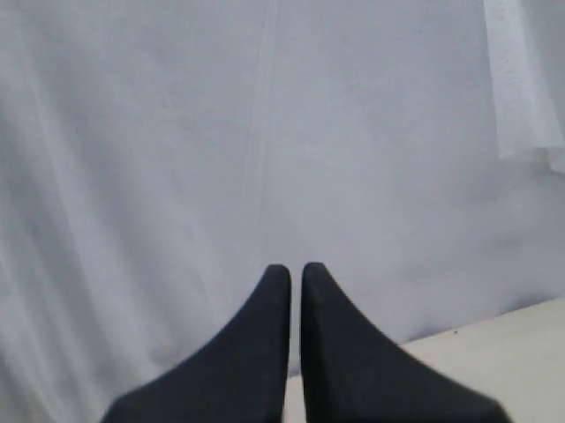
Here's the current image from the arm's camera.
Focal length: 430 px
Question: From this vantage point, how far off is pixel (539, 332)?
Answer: 58 cm

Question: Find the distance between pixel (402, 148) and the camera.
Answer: 58 cm

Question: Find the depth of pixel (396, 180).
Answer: 59 cm

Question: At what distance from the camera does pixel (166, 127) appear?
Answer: 57 cm

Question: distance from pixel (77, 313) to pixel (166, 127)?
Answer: 30 cm

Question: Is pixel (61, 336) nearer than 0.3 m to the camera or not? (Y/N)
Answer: N

